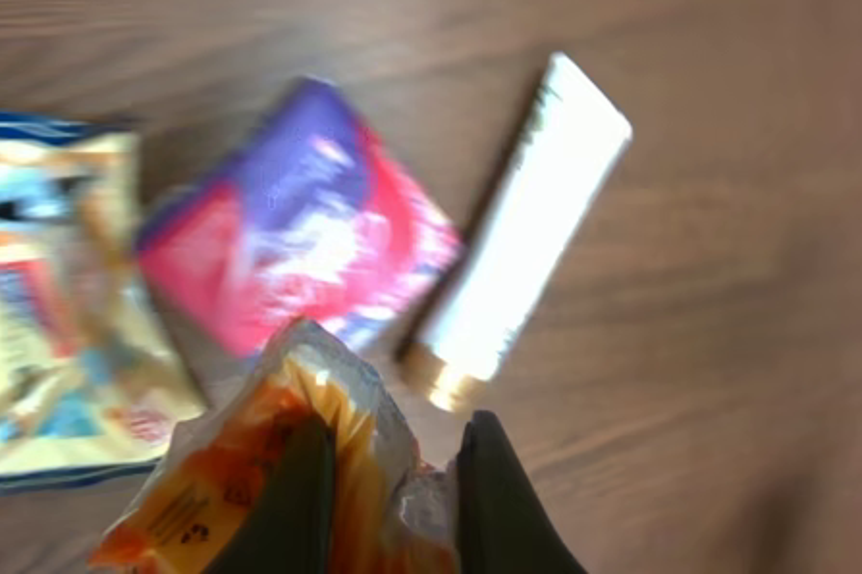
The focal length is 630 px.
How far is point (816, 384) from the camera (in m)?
0.465
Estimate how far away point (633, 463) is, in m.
0.440
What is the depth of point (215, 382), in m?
0.372
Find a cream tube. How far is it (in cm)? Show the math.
Pixel: (577, 130)
Edge pixels: (440, 406), (595, 87)
Span in pixels = √((595 - 440)² + (406 - 87)²) = 355 px
Physical span ≈ 21.0 cm
Depth = focal length · physical span / span in pixels = 630 · 21.0 / 355 = 37.3 cm
